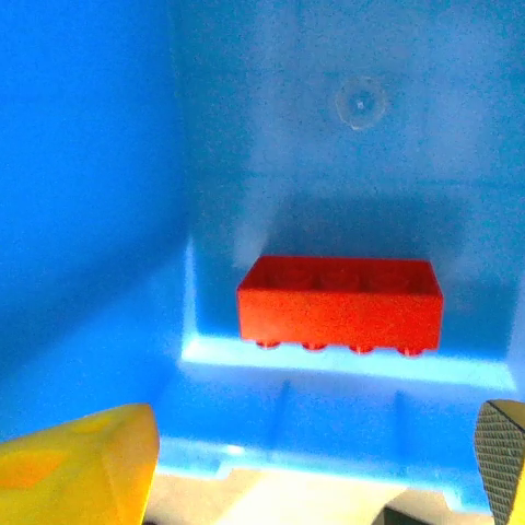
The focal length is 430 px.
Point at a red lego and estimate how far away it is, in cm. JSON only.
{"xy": [341, 301], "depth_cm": 13.2}
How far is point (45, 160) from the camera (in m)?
0.093
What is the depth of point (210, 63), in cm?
14.2
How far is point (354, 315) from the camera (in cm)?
13.3
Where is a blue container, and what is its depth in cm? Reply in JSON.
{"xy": [74, 219], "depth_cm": 10.4}
